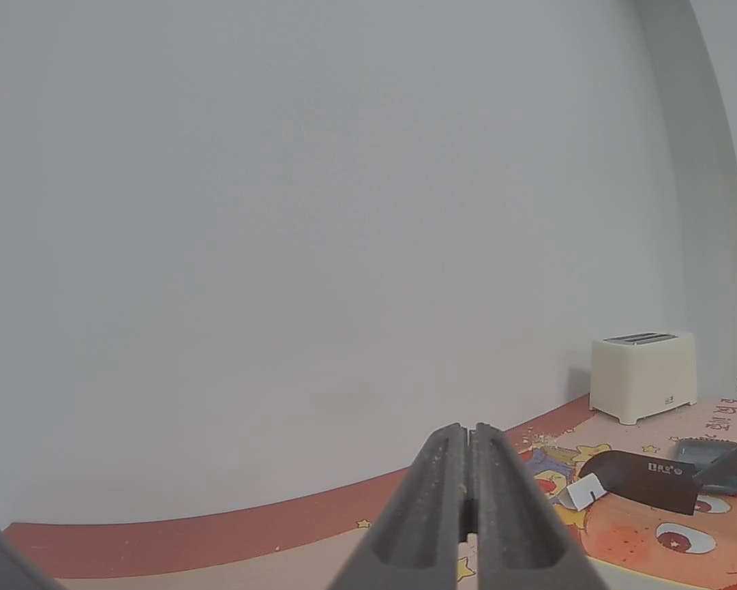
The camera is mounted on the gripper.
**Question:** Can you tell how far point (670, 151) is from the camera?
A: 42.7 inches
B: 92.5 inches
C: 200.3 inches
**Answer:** A

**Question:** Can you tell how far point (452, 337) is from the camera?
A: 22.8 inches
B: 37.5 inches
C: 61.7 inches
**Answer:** A

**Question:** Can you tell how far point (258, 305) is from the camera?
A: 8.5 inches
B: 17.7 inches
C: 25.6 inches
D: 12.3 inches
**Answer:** B

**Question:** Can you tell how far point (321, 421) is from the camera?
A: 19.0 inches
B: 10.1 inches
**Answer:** A

